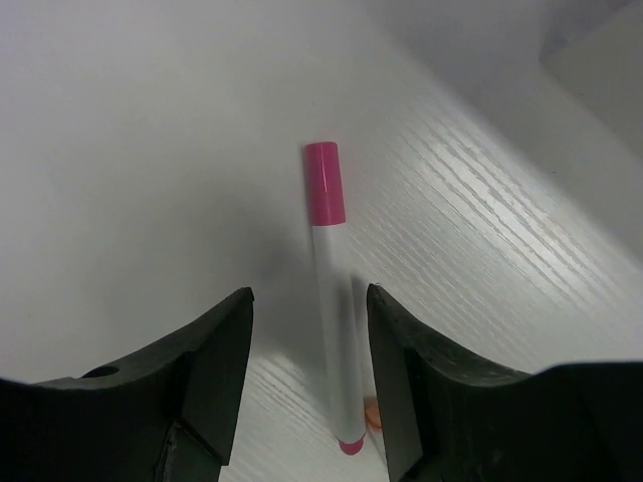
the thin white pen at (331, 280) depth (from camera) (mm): 157
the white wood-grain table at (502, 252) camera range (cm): 15
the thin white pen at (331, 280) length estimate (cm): 13
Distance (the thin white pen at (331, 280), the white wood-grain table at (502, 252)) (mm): 68
